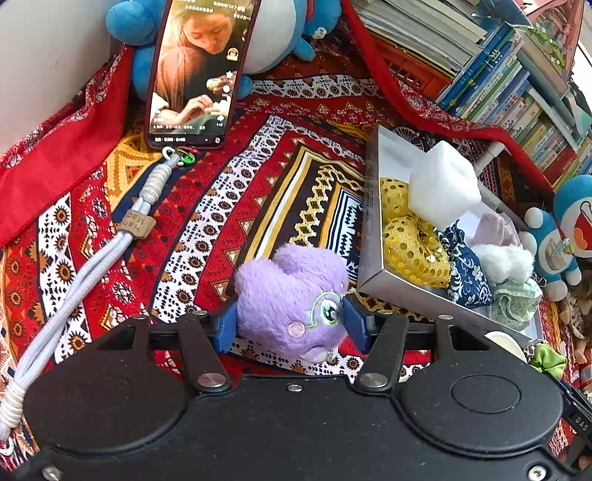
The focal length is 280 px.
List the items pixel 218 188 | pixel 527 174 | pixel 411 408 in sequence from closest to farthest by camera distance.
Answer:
pixel 411 408, pixel 218 188, pixel 527 174

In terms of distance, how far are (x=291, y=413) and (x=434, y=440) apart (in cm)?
3.1

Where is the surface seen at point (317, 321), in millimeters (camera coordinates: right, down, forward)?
(11, 42, 126)

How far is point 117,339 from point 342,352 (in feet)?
0.48

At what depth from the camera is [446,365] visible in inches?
2.35

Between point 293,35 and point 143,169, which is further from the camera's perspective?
point 293,35

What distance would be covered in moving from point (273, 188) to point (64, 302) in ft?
0.60

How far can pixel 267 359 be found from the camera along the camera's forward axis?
15.7 centimetres

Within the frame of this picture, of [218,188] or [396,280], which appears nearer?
[396,280]

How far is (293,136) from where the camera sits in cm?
29.5

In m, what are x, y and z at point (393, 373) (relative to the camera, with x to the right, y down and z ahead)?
(0.026, 0.036, 0.061)

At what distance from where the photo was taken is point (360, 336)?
10.3 centimetres

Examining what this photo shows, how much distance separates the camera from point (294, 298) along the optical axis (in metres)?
0.13

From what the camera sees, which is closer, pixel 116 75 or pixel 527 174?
pixel 116 75

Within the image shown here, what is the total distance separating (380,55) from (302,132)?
16.2 cm

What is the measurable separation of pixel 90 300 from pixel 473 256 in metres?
0.33

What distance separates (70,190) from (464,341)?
255 millimetres

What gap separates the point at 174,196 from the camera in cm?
19.4

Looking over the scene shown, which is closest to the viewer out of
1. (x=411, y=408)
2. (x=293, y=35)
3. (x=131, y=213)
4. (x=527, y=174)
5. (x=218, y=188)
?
(x=411, y=408)

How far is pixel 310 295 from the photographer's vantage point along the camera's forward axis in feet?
0.43

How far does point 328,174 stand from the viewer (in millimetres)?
267

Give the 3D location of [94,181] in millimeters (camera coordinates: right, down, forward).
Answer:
(-152, -39, 168)

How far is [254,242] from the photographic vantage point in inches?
7.93
